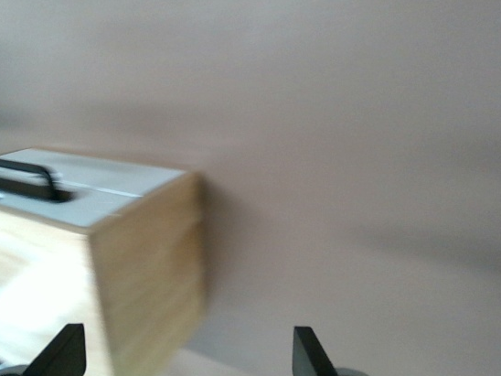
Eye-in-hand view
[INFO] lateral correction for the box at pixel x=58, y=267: left
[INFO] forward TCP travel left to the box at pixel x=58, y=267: 0.171 metres
